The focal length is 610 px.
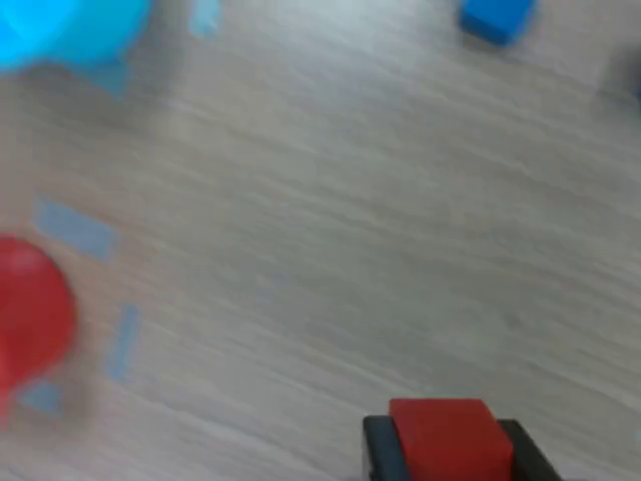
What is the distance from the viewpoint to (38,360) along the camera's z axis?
29.4 cm

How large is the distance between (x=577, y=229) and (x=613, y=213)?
17 millimetres

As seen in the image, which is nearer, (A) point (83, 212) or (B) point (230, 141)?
(B) point (230, 141)

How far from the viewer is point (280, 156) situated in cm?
30.0

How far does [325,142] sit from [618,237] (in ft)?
0.464

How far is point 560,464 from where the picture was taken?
30.7cm

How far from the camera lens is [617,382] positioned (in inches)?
11.58

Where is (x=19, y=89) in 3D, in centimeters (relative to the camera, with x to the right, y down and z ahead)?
(-15.3, -7.8, 31.5)

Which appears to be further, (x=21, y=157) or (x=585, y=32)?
(x=21, y=157)

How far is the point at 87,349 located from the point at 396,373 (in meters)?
0.169

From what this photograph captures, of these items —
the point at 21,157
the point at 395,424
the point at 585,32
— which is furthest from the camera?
the point at 21,157

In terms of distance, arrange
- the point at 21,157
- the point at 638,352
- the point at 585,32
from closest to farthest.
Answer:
1. the point at 585,32
2. the point at 638,352
3. the point at 21,157

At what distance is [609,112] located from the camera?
0.271m

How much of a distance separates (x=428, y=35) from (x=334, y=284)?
0.125 m

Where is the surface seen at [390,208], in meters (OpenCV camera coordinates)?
(0.034, -0.016, 0.296)

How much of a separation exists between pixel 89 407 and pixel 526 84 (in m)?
0.284

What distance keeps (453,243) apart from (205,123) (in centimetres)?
13.4

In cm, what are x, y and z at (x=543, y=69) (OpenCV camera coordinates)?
(9.8, -7.6, 27.1)

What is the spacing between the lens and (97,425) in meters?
0.348

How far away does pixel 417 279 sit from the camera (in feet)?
0.985

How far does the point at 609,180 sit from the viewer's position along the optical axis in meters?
0.276

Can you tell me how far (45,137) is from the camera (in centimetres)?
31.8

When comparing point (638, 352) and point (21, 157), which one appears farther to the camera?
point (21, 157)
